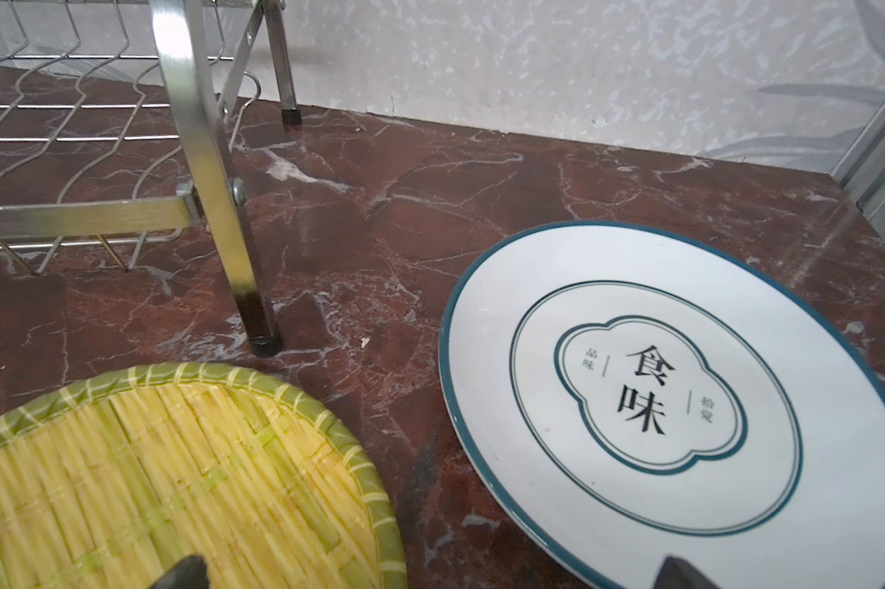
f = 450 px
Prompt: Which side, right or left, should the arm veer to avoid clipping the white plate located at (689, 403)?
Response: left

Prompt: Which way should the yellow woven plate located at (116, 505) be pushed to move it toward the nearest side edge of the photo, left or right?
Response: left

